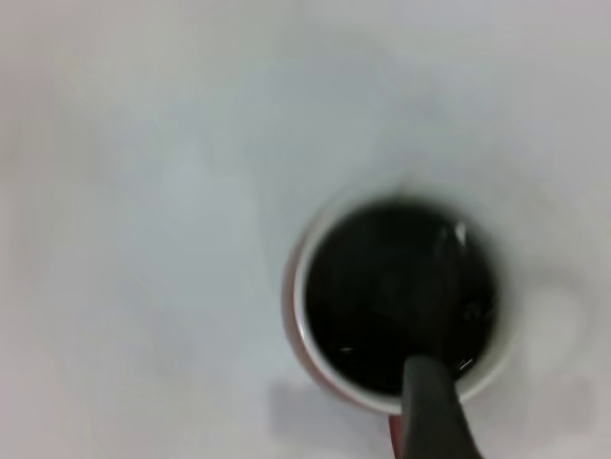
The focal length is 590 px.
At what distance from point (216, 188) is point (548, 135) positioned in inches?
6.82

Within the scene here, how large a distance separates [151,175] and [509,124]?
18.7 centimetres

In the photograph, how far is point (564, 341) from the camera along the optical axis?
1.006ft

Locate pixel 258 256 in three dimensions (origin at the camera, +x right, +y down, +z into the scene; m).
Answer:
(-0.024, 0.014, 0.307)

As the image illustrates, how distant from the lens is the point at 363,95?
1.015 feet

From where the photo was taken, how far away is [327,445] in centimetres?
30.4

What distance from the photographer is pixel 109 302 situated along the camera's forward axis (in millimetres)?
306

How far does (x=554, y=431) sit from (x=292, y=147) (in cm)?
19.7

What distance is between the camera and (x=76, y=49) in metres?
0.316

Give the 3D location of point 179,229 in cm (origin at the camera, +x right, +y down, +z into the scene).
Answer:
(-6.5, 0.0, 30.8)

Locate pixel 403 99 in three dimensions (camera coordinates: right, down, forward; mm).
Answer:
(50, -67, 310)

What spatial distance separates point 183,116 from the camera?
1.028 feet

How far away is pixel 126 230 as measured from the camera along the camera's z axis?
0.308 m

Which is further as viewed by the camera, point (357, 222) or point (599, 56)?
point (599, 56)

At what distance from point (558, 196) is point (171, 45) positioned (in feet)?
0.709

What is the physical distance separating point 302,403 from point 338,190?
0.365 feet

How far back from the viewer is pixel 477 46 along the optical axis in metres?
0.310

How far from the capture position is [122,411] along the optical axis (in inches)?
11.95

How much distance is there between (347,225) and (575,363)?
5.85 inches

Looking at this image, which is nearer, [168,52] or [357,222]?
[357,222]
